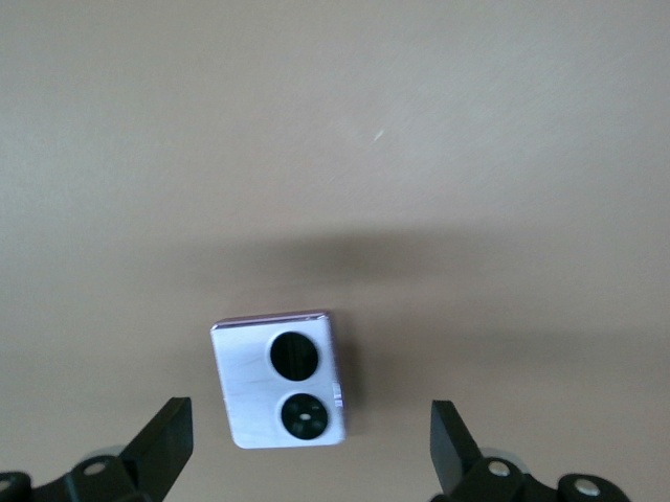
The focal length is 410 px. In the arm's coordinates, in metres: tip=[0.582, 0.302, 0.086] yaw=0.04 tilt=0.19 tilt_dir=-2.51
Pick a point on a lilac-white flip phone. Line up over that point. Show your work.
Lilac-white flip phone: at (281, 383)
Spot straight below the gripper: (344, 327)
Offset right in the image ~ -0.038 m
Offset up in the image ~ -0.031 m
Image right, in the arm's axes = (cos(yaw), sin(yaw)) = (cos(0.04), sin(0.04)) = (0.999, 0.040)
Image up, in the arm's axes = (-sin(yaw), cos(yaw)) = (-0.040, 0.999)
Move = offset right * image right + offset up * image up = -0.038 * (0.999, 0.040) + (-0.031) * (-0.040, 0.999) = (-0.037, -0.032) m
Target = tip + move = (0.582, 0.302) + (-0.037, -0.032) = (0.545, 0.270) m
Distance to move = sqrt((-0.037)**2 + (-0.032)**2) = 0.049 m
Lined up to begin with (within 0.02 m)? 0.049 >= 0.02, so no
